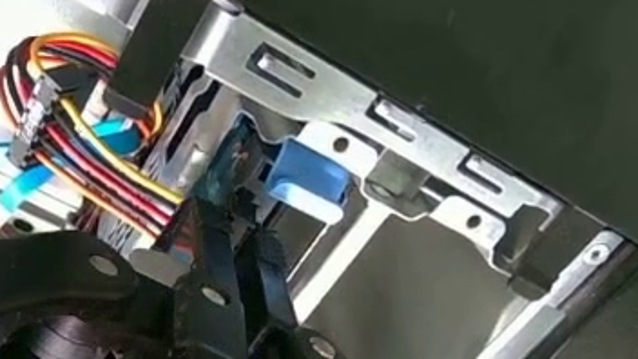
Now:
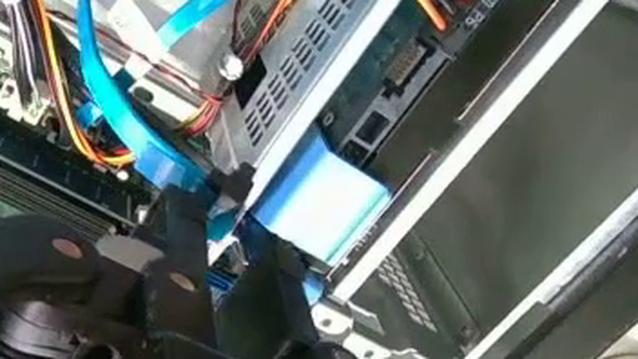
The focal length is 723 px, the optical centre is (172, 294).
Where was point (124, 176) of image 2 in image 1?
hidden
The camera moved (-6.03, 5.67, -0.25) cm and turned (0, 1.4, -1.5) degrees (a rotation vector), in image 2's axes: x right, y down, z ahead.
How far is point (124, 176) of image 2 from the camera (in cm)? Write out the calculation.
In image 1: hidden, so can't triangulate
Depth by eye: about 32.0 cm
